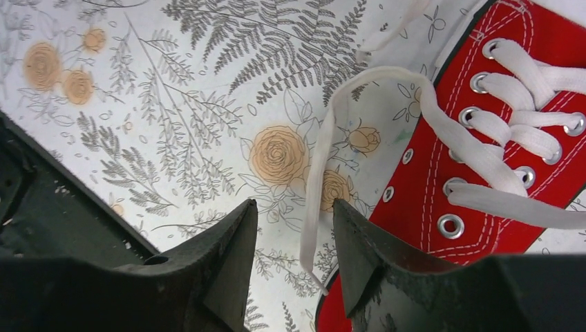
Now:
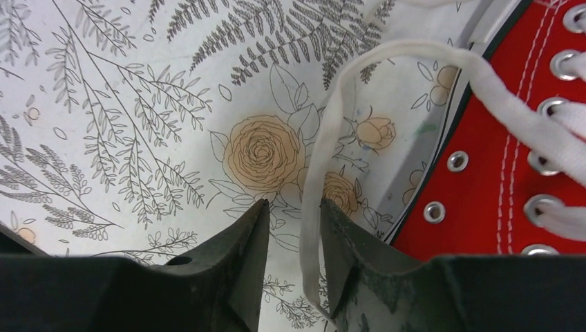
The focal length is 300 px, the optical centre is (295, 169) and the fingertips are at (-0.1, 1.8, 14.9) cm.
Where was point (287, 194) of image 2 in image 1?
[294, 186]
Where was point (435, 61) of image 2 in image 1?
[411, 82]
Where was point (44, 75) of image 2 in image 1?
[137, 100]
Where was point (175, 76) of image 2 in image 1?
[218, 98]
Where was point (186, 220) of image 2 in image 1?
[221, 204]
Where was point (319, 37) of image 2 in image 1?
[320, 67]
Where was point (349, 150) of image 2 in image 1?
[343, 153]
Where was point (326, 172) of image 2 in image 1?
[324, 170]
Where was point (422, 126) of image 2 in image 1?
[402, 133]
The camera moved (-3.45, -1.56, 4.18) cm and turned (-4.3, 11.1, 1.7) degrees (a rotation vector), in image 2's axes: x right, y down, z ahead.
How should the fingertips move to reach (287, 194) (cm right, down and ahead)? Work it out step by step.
In image 1: (294, 186)
Lens distortion: small
With the camera's turn undone = (294, 186) rotated by (4.3, -11.1, -1.7) degrees = (235, 164)
Parallax in x = 235 - 287 = -52 px
Pixels from centre = 235 - 295 = -60 px
Depth = (focal length * move right - pixels from centre * move ahead) / parallax = (300 * (-3.45) - (-60) * 4.18) / (-52) = (-1035 - (-250.8)) / (-52) = -784.2 / (-52) = 15.1 cm
Right of the camera = (x - centre x) * depth / focal length = (287 - 295) * 15.1 / 300 = -0.4 cm
Down from the camera = (y - centre y) * depth / focal length = (194 - 169) * 15.1 / 300 = 1.3 cm
From the fingertips = (right, down, depth) - fingertips = (-0.4, 1.3, 15.1) - (-0.1, 1.8, 14.9) = (-0.3, -0.5, 0.2) cm
Between the fingers? maybe
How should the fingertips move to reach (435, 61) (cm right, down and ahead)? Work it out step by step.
In image 1: (411, 82)
Lens distortion: small
With the camera's turn undone = (411, 82) rotated by (4.3, -11.1, -1.7) degrees = (347, 60)
Parallax in x = 347 - 435 = -88 px
Pixels from centre = 347 - 295 = 52 px
Depth = (focal length * move right - pixels from centre * move ahead) / parallax = (300 * (-3.45) - 52 * 4.18) / (-88) = (-1035 - 217.36) / (-88) = -1252.36 / (-88) = 14.2 cm
Right of the camera = (x - centre x) * depth / focal length = (435 - 295) * 14.2 / 300 = 6.6 cm
Down from the camera = (y - centre y) * depth / focal length = (61 - 169) * 14.2 / 300 = -5.1 cm
From the fingertips = (right, down, depth) - fingertips = (6.6, -5.1, 14.2) - (-0.1, 1.8, 14.9) = (6.7, -6.9, -0.7) cm
Between the fingers? no
